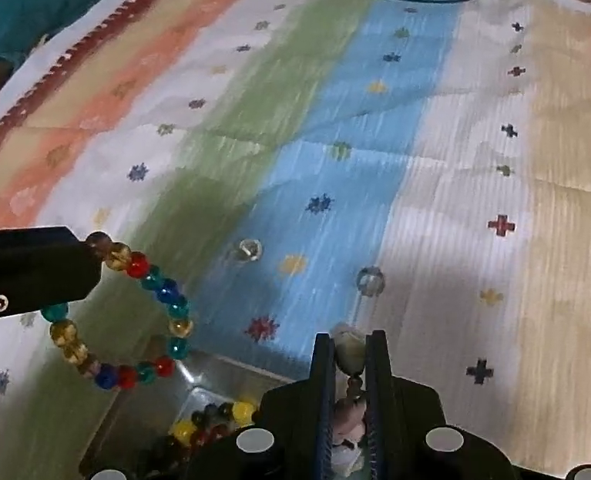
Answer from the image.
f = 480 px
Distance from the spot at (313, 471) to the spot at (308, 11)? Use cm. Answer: As the crow flies, the spot at (308, 11) to the spot at (313, 471) is 64.1 cm.
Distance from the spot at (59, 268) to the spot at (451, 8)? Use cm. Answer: As the crow flies, the spot at (451, 8) to the spot at (59, 268) is 60.5 cm.
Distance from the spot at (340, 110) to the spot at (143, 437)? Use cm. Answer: As the crow flies, the spot at (143, 437) to the spot at (340, 110) is 34.0 cm.
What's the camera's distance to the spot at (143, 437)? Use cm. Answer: The spot at (143, 437) sits 24.4 cm from the camera.
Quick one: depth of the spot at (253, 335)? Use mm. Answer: Measured from the camera, the spot at (253, 335) is 309 mm away.
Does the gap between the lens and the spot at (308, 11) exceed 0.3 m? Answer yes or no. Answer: Yes
